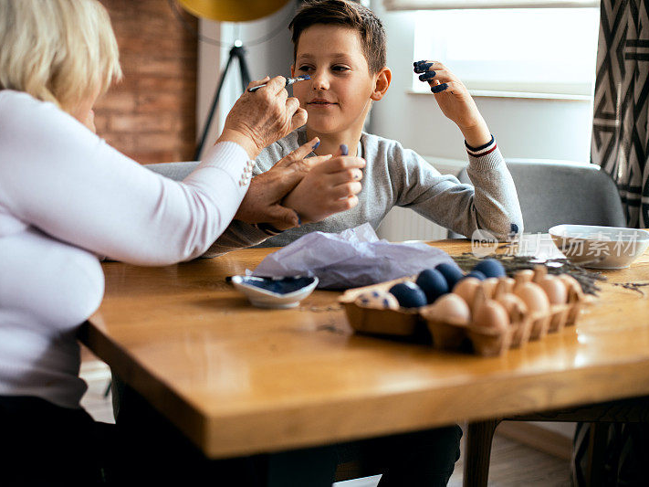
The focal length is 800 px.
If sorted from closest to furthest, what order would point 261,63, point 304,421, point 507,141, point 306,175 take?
point 304,421, point 306,175, point 507,141, point 261,63

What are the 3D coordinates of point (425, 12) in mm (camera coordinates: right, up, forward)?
(393, 896, 3120)

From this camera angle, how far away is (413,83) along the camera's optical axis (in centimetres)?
317

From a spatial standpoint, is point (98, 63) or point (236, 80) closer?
point (98, 63)

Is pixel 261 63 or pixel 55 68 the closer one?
pixel 55 68

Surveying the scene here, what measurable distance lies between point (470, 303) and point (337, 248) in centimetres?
35

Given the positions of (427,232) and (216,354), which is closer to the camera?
(216,354)

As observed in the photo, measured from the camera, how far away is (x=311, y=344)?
91 centimetres

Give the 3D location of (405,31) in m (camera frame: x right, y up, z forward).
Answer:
(0.32, 0.84, 3.18)

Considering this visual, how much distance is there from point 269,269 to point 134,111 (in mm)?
2648

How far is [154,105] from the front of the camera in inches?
147

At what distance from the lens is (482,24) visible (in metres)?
2.96

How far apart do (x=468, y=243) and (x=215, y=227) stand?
0.70 meters

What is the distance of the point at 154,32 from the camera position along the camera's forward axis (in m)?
3.63

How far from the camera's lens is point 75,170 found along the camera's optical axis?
0.93 meters

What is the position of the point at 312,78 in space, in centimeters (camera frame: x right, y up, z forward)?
(-3, 36, 177)

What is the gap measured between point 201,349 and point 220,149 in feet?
1.33

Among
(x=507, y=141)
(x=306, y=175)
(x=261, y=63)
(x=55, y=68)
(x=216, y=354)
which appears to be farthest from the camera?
(x=261, y=63)

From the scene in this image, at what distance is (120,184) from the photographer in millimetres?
959

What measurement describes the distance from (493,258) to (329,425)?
0.77m

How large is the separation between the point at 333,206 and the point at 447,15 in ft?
6.72

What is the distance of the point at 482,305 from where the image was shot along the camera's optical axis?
87cm

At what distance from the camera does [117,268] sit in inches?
51.1
